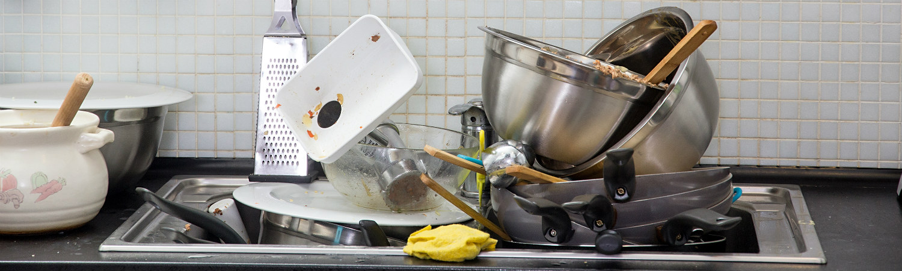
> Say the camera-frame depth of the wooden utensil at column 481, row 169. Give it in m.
The wooden utensil at column 481, row 169 sits about 1.185 m away.
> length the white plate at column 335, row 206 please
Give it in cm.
Best guess, 32.8 cm.
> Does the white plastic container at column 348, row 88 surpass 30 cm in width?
no
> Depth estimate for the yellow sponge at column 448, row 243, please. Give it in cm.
It's about 107.7 cm away.
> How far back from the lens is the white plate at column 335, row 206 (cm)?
It's roughly 132.2 cm from the lens.
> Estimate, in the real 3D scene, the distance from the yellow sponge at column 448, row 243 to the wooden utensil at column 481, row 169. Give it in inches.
About 5.5 in, straight-line.
